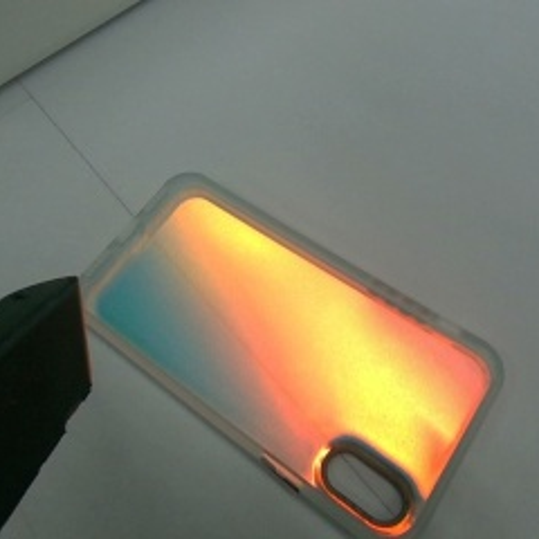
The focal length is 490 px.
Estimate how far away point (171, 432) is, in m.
0.169
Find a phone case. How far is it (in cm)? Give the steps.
Position in the image: (344, 385)
Endpoints: (103, 252), (455, 460)
Span in the image = √((455 − 103)² + (460 − 252)²) = 409 px
Real span ≈ 15.3 cm
Depth = focal length × real span ÷ span in the image = 490 × 15.3 ÷ 409 = 18.3 cm
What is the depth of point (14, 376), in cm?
6.9
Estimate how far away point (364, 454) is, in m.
0.161
